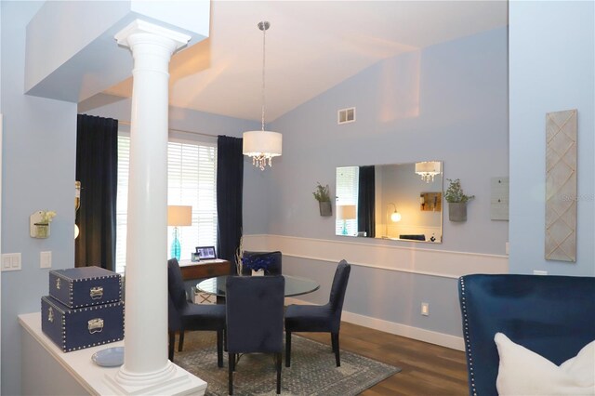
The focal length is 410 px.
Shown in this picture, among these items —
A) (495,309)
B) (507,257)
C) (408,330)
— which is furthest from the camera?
(408,330)

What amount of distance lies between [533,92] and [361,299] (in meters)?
3.63

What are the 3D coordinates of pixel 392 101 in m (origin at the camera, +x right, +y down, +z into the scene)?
(1.15, -1.16, 5.01)

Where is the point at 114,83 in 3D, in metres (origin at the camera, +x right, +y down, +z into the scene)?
(-1.14, -0.72, 2.58)

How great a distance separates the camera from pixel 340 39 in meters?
4.46

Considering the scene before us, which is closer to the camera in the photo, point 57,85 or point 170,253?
point 57,85

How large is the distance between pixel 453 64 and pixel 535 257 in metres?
2.89

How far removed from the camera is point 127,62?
7.13 feet

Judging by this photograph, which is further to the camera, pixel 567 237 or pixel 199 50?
pixel 199 50

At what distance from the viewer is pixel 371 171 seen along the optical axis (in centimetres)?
522

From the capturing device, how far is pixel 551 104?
2.17m

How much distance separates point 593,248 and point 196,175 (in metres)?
4.78

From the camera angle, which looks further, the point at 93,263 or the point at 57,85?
the point at 93,263

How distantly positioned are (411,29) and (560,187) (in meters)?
2.69

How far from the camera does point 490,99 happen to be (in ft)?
13.8

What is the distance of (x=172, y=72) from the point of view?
4.70 metres

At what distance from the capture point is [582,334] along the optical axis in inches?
68.7

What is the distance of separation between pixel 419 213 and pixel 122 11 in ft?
12.5

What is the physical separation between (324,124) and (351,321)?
2690 millimetres

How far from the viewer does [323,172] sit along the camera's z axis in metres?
5.85

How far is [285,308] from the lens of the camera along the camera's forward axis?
14.4 ft

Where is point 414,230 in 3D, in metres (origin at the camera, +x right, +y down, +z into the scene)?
(1.35, 0.37, 4.78)

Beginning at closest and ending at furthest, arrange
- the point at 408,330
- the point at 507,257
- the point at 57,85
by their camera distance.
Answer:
the point at 57,85
the point at 507,257
the point at 408,330
